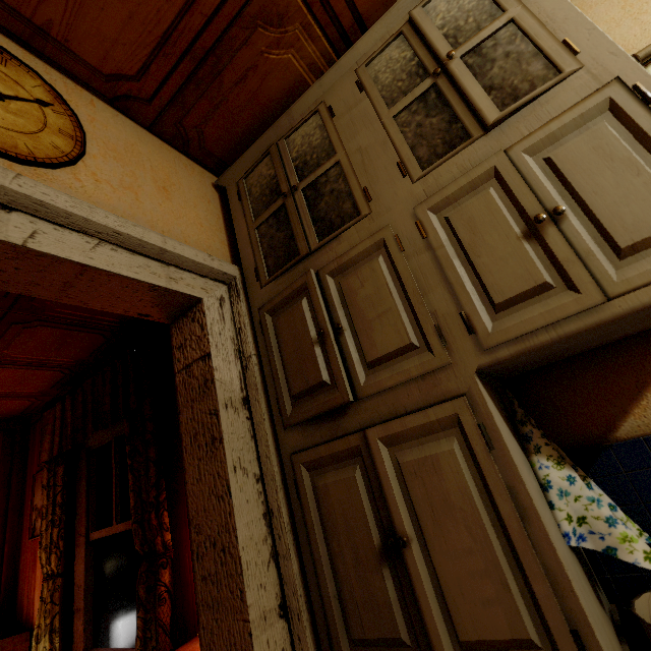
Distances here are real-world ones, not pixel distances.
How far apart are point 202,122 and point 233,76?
24 cm

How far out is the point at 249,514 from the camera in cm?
99

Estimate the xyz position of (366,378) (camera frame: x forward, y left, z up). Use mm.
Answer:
(988, -125, -162)

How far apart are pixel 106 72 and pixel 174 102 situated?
9.2 inches

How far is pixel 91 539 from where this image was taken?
2.66 m

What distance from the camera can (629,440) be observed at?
981 millimetres

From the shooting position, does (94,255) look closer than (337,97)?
Yes

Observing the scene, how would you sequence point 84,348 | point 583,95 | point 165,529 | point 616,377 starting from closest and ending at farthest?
point 583,95 → point 616,377 → point 165,529 → point 84,348

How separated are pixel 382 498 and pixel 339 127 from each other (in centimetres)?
128

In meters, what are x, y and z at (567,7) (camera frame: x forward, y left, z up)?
(0.86, -0.64, 0.84)

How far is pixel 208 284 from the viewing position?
4.22 ft

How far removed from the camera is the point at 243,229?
146cm

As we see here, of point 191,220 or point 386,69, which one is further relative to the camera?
point 191,220

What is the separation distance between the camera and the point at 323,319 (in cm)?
107

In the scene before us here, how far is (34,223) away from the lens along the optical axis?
0.86 metres

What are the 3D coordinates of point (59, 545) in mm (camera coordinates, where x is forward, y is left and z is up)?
(2637, 2155, -1784)

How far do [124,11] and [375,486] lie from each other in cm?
168

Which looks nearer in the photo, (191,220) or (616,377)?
(616,377)

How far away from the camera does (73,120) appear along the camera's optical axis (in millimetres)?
1105

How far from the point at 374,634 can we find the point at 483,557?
14.4 inches

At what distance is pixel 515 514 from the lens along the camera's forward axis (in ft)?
2.35

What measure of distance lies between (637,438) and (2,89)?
2135 mm

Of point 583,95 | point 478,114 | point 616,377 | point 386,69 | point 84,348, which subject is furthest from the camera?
point 84,348
